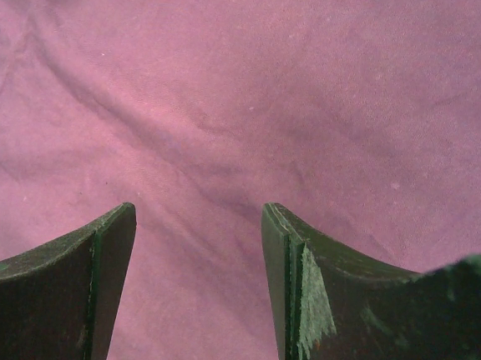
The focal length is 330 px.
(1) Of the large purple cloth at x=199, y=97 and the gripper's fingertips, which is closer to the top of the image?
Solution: The large purple cloth at x=199, y=97.
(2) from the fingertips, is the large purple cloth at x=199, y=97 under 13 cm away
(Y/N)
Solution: Y.
